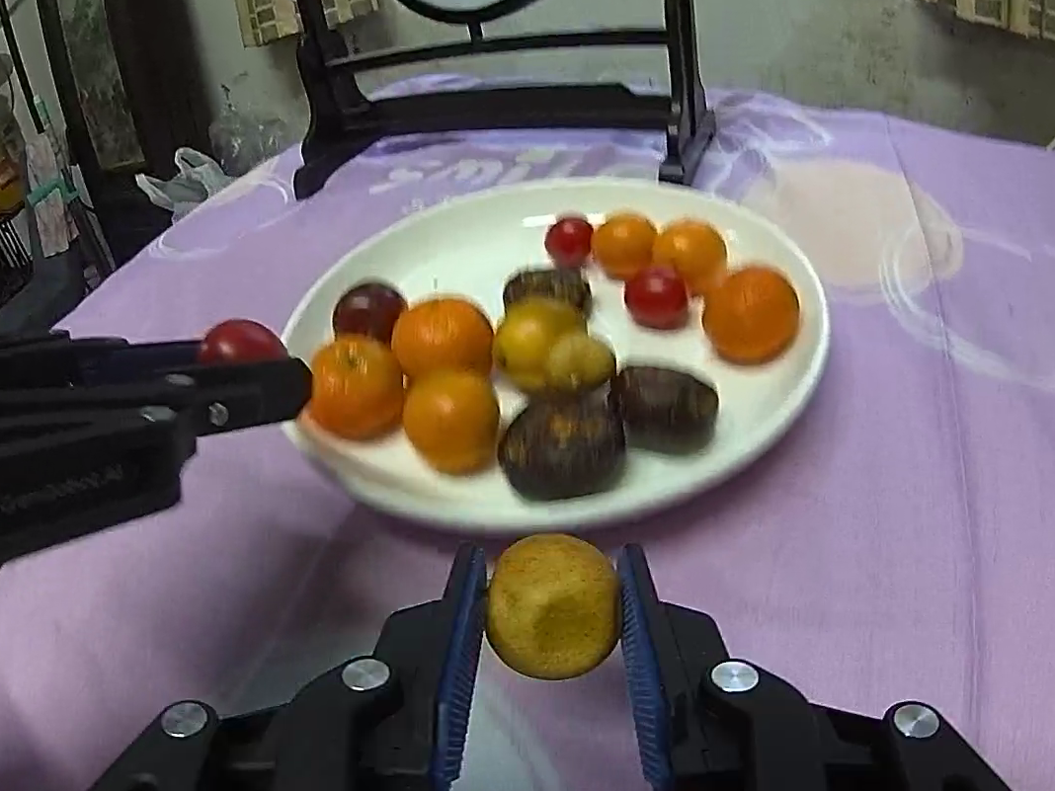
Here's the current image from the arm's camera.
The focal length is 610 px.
Of the white oval plate at (462,244) and the small yellow fruit at (556,588), the camera is closer to the small yellow fruit.
The width of the red cherry tomato at (655,298) is 30 mm.
The small yellow fruit at (556,588) lies at a distance from the red cherry tomato at (655,298) of about 195 mm.
